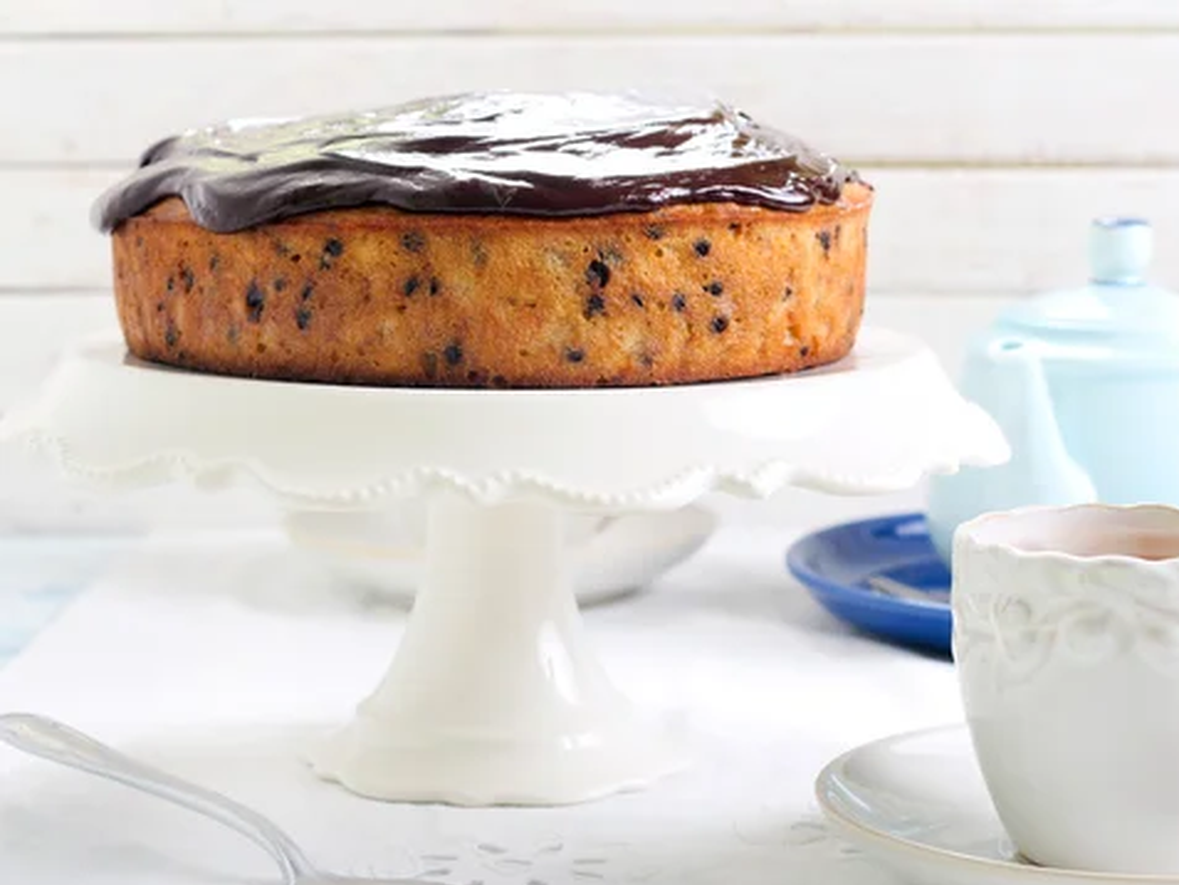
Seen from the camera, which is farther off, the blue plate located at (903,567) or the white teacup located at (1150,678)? blue plate
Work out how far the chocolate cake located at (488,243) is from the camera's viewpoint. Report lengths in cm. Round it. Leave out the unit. 81
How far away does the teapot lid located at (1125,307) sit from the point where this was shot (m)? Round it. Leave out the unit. 1.02
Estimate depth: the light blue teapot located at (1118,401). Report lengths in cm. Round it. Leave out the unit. 101
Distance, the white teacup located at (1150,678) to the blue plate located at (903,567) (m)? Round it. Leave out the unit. 0.37
